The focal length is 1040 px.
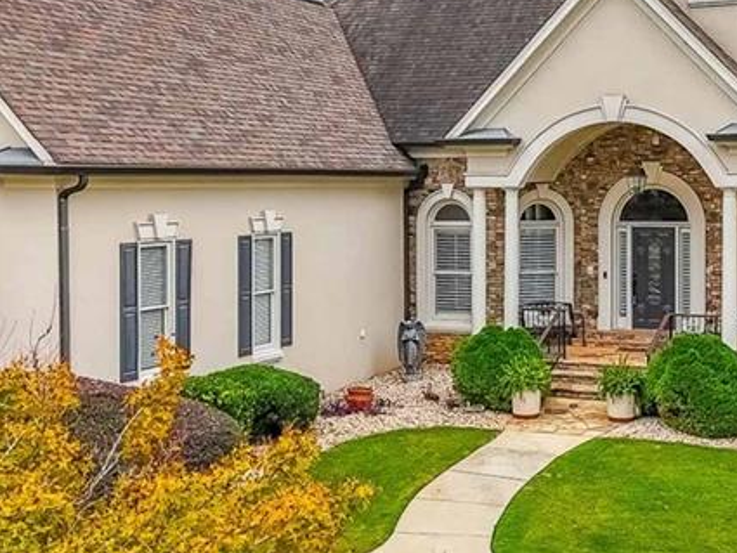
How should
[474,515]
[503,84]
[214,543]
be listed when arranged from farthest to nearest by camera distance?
1. [503,84]
2. [474,515]
3. [214,543]

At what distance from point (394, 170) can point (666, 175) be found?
5208 mm

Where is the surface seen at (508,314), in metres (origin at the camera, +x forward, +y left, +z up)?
(18.58, -2.53, -0.68)

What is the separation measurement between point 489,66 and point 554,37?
3.44m

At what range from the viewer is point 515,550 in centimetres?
1092

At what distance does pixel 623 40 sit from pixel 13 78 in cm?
947

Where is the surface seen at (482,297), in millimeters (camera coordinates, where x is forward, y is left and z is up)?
(19021, -2109, -377)

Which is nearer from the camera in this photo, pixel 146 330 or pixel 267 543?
pixel 267 543

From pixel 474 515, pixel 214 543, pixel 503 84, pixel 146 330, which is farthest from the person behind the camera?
pixel 503 84

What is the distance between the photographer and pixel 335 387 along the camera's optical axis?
18.7m

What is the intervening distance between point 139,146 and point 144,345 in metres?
2.79

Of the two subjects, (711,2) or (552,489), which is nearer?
(552,489)

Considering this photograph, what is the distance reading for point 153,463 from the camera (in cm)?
632

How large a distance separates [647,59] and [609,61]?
69cm

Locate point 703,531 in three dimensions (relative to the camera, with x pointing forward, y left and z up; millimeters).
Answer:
(11275, -3696, -2825)

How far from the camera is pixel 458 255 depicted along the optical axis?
2036cm

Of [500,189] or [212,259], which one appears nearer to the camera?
[212,259]

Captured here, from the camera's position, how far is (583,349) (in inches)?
755

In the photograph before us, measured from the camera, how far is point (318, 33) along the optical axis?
22.0 meters

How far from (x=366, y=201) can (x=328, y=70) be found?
10.6ft

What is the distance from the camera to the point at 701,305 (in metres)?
19.5

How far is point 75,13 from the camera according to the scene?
1624 cm

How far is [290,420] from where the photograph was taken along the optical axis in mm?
15716
